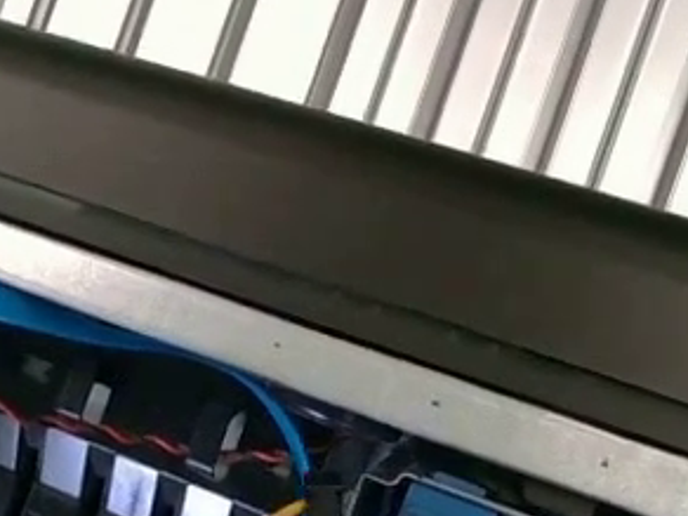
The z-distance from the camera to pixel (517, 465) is 15cm.
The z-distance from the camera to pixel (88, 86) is 17cm.
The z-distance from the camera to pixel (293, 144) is 16cm.
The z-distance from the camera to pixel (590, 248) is 15cm.
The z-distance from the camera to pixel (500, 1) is 34cm.
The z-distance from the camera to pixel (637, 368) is 15cm.
